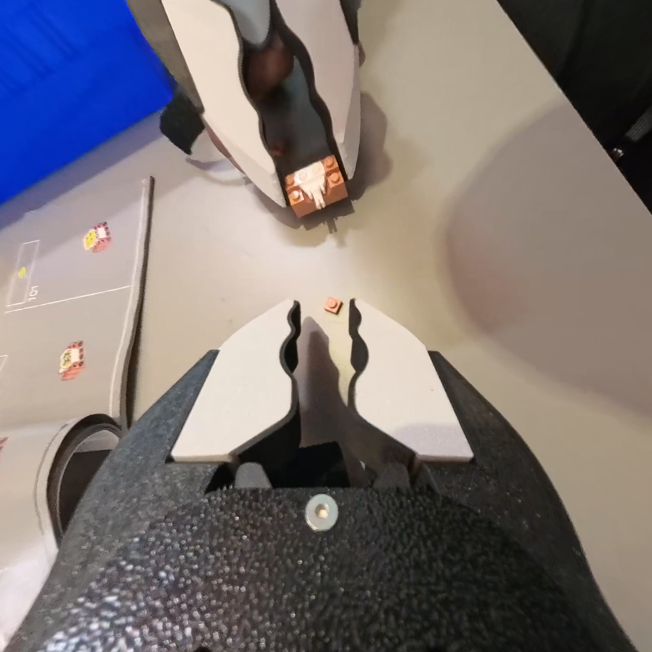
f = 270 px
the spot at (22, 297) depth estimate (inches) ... 8
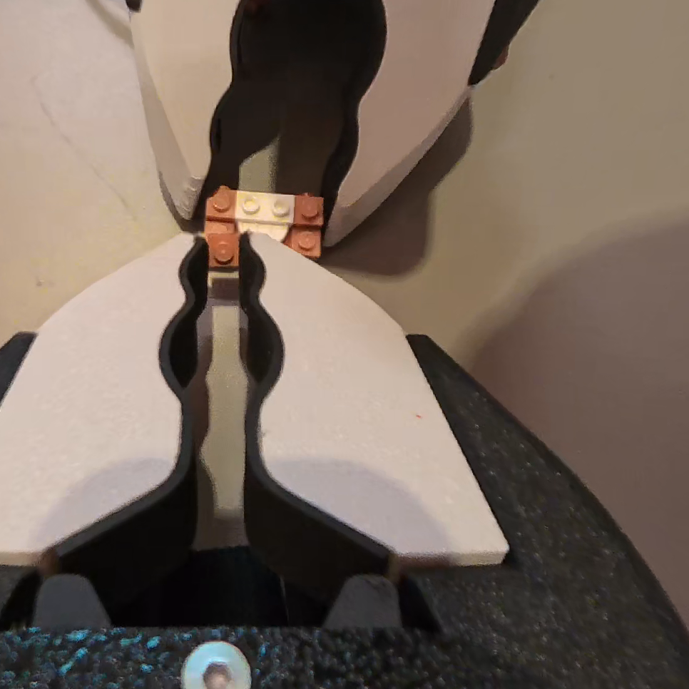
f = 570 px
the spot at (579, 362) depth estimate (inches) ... 8
